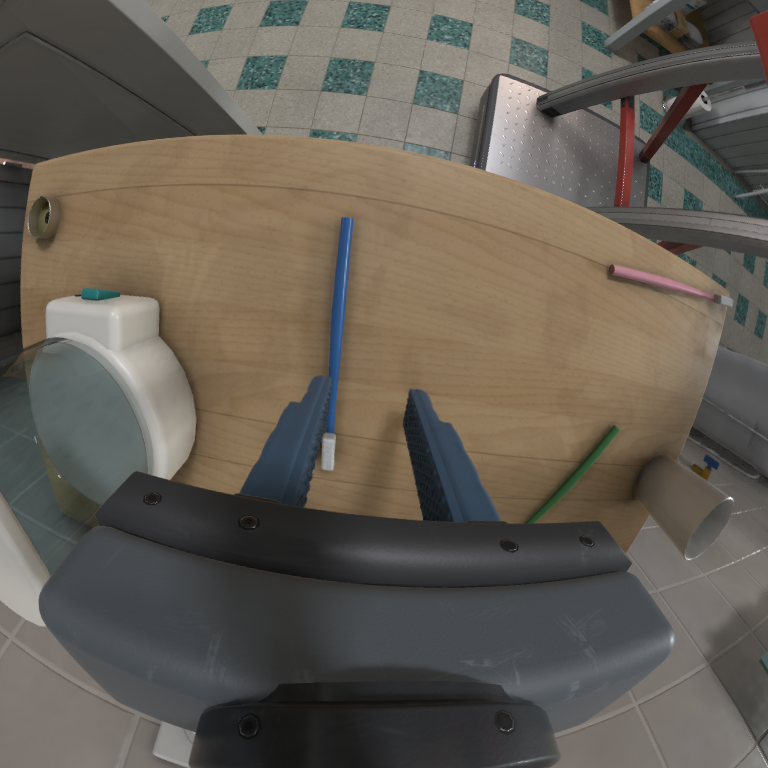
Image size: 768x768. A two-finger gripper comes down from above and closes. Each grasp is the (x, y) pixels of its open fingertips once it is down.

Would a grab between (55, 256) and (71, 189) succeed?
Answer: No

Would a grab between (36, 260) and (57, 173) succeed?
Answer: Yes

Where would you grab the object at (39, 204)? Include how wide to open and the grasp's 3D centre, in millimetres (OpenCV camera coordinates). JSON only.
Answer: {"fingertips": [[42, 250], [54, 185]], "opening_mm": 60, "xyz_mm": [-297, -147, 178]}

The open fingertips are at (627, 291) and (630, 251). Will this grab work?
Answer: No

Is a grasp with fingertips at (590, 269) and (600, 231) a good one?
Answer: No

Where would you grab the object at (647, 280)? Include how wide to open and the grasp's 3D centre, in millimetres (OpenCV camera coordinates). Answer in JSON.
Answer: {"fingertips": [[673, 302], [677, 270]], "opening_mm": 30, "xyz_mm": [260, -87, 226]}

